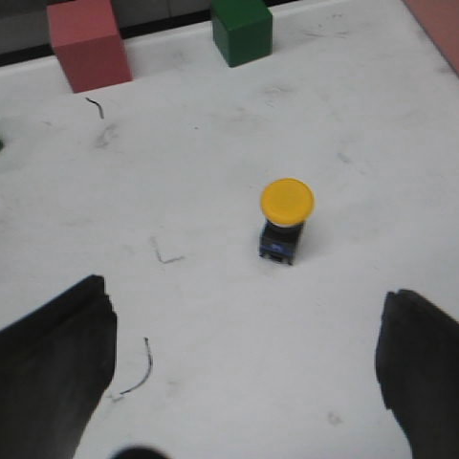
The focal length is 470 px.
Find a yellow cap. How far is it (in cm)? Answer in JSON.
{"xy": [288, 201], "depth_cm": 32.8}
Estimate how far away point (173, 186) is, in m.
0.423
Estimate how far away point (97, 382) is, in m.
0.105
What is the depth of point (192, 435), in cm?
32.3
